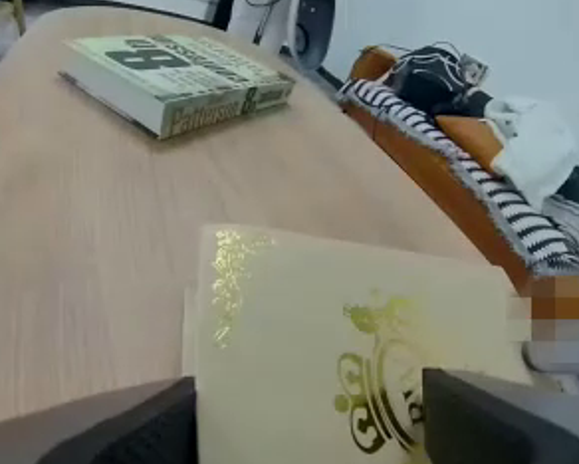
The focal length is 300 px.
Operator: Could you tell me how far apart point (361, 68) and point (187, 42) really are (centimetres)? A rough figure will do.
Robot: 139
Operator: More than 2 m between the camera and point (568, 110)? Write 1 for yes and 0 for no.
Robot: 0
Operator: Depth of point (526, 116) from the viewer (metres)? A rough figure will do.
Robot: 1.02
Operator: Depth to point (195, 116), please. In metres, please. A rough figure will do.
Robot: 0.26
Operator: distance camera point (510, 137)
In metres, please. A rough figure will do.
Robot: 1.01
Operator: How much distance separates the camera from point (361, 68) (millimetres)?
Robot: 1473
